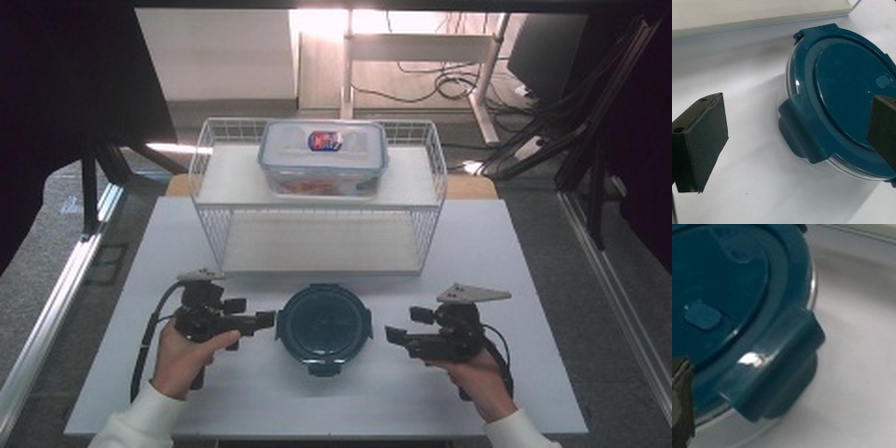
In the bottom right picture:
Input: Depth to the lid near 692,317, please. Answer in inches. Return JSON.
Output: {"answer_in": 7.0}
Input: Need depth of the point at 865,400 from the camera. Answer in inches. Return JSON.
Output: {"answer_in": 7.9}
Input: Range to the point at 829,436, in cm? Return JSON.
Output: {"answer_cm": 19.6}
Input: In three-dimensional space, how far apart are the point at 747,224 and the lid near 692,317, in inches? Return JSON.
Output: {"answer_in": 2.6}
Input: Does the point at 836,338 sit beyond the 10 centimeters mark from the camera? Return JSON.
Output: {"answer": true}
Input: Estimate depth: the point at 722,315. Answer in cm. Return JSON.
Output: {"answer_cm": 17.4}
